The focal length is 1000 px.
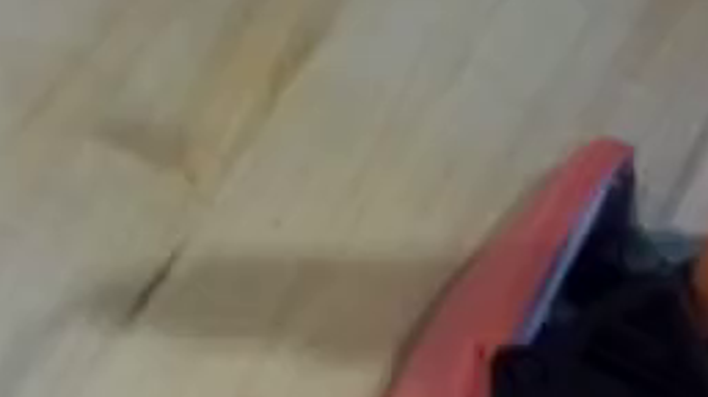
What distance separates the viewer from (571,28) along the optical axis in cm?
35.8

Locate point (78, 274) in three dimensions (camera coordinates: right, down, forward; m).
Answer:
(-0.087, 0.025, 0.333)

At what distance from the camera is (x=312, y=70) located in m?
0.35

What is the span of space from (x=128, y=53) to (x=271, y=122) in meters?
0.05

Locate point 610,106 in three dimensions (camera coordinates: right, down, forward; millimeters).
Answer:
(91, -33, 351)

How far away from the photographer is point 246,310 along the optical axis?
331mm

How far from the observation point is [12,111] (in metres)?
0.35

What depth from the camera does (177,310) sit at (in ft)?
1.08

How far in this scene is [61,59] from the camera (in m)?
0.35

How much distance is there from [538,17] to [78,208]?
17.1 cm

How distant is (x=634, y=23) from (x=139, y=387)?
21.2 cm

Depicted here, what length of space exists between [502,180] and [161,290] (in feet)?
0.39

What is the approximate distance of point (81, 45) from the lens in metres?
0.35

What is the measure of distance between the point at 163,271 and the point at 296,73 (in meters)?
0.08

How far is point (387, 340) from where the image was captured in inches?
12.94

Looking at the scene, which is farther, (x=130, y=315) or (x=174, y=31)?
(x=174, y=31)

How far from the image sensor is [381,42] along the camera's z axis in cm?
35.5

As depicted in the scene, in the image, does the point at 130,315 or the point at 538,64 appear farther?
the point at 538,64

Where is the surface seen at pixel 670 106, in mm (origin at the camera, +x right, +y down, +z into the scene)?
(114, -33, 351)
